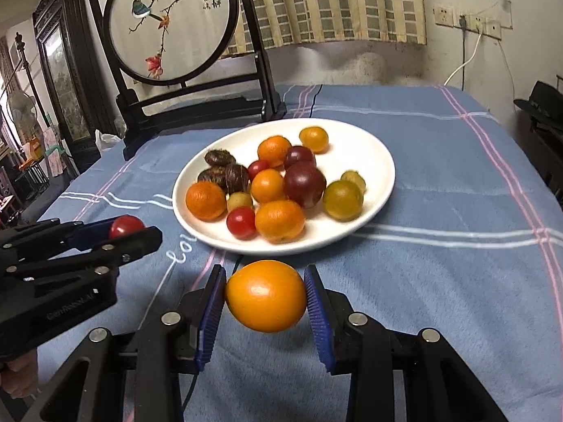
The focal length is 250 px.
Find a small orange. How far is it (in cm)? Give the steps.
Location: (278, 220)
Opposite edges: (255, 222), (304, 220)
Apparent size = sqrt((304 - 255)**2 + (222 - 220)**2) = 49 px
True size ~ 4.3 cm
Depth = focal length * true size / apparent size = 250 * 4.3 / 49 = 21.9 cm
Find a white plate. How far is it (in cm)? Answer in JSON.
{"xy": [355, 148], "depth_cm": 30.8}
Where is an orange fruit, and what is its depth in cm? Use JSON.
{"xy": [265, 293], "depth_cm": 10.2}
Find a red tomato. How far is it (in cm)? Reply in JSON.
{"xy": [240, 222], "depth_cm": 22.8}
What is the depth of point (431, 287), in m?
0.163
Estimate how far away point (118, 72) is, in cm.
44.5
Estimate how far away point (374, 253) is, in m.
0.204
